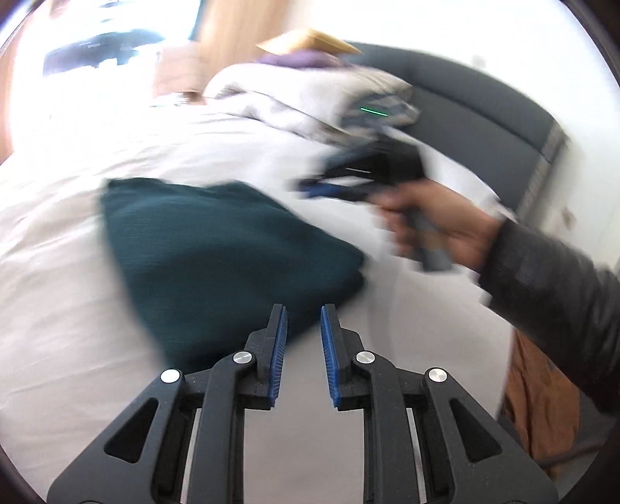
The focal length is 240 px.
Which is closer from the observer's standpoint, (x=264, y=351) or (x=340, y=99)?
(x=264, y=351)

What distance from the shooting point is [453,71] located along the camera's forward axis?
3.320 feet

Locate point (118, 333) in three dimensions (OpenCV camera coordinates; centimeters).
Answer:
(-17.6, 7.8, 17.1)

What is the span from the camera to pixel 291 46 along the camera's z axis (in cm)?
110.1

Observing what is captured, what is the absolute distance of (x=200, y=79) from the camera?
64.94 inches

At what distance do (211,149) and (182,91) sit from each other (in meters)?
1.72

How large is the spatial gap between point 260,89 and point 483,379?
1.46 m

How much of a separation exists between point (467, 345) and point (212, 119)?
1.28 m

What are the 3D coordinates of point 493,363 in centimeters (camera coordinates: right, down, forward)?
(26.6, 15.4, 22.9)

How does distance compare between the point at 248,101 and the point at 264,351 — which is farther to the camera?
the point at 248,101

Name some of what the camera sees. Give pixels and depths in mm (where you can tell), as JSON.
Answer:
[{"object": "dark green knitted garment", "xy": [217, 252]}, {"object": "dark grey headboard", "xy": [477, 113], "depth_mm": 1016}, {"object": "white bed sheet", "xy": [70, 318]}]

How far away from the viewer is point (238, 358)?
0.249 feet

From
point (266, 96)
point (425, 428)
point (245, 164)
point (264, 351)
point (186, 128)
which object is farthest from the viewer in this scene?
point (266, 96)

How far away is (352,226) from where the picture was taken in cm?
41.6

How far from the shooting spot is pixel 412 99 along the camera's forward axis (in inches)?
50.68

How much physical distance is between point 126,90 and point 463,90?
3095 mm

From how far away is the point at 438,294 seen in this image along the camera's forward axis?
31.9 cm

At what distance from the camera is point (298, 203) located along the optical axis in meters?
0.44
